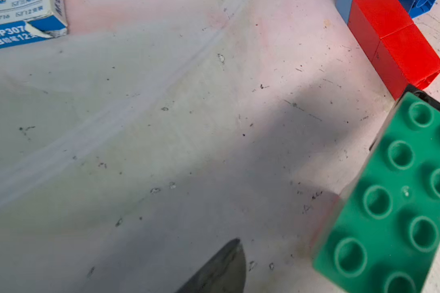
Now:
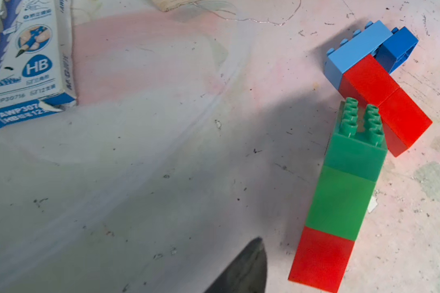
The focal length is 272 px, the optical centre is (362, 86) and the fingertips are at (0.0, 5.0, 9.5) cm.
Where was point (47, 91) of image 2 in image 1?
[34, 12]
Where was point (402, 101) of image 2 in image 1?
[413, 34]
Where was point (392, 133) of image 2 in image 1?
[401, 68]
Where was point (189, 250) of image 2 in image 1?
[190, 186]
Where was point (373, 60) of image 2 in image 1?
out of view
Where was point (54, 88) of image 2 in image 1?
[42, 9]
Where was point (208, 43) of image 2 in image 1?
out of view
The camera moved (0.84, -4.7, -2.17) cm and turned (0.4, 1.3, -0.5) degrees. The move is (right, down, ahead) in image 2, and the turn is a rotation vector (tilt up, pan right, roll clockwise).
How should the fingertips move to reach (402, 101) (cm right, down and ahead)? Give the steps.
Same point in image 1: (413, 34)
Lens distortion: small
Corrected for the turn = (413, 34) rotated by (-0.4, -1.3, 0.5) degrees = (407, 37)
Disparity in y = 37 − 101 = -64 px
Pixels from centre = 37 − 86 = -49 px
Depth = (focal length × move down − pixels from centre × move ahead) ÷ disparity = (272 × (-4.7) − (-49) × (-2.17)) ÷ (-64) = (-1278.4 − 106.33) ÷ (-64) = -1384.73 ÷ (-64) = 21.6 cm
Right of the camera = (x − centre x) × depth ÷ focal length = (402 − 362) × 21.6 ÷ 272 = 3.2 cm
Down from the camera = (y − centre y) × depth ÷ focal length = (101 − 86) × 21.6 ÷ 272 = 1.2 cm
Offset = (right, down, depth) − fingertips = (3.2, 1.2, 21.6) − (0.0, 5.0, 9.5) = (3.2, -3.8, 12.1) cm
Between the fingers? no
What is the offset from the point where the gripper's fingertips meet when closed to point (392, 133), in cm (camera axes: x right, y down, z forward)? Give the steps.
Same point in image 1: (401, 68)
Lens distortion: small
Corrected for the turn = (401, 68) rotated by (-0.4, -1.3, 0.5) degrees = (395, 70)
Disparity in y = 70 − 133 = -63 px
Pixels from centre = 70 − 86 = -16 px
Depth = (focal length × move down − pixels from centre × move ahead) ÷ disparity = (272 × (-4.7) − (-16) × (-2.17)) ÷ (-63) = (-1278.4 − 34.72) ÷ (-63) = -1313.12 ÷ (-63) = 20.8 cm
Right of the camera ≈ 2.2 cm
Down from the camera ≈ 3.4 cm
Offset = (right, down, depth) − fingertips = (2.2, 3.4, 20.8) − (0.0, 5.0, 9.5) = (2.2, -1.6, 11.3) cm
Between the fingers? no
